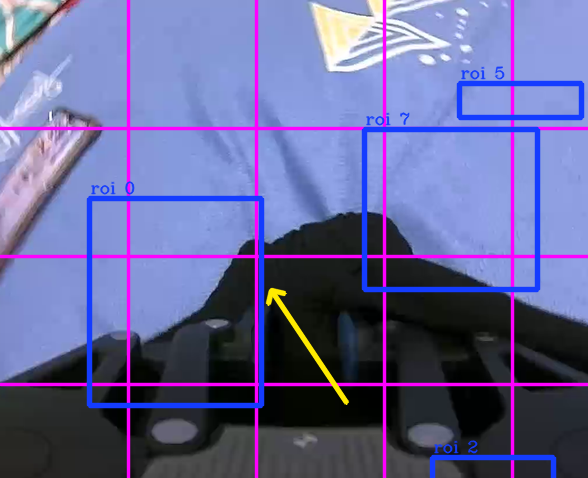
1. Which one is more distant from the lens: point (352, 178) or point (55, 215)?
Point (55, 215)
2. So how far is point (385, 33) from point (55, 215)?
Roughly 0.222 m
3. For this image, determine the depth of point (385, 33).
Roughly 0.207 m
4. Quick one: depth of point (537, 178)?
Roughly 0.150 m
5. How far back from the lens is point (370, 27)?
Roughly 0.212 m
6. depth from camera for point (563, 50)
Roughly 0.172 m
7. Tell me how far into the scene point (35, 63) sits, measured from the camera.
Roughly 0.383 m
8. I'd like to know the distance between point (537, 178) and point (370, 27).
Roughly 0.123 m
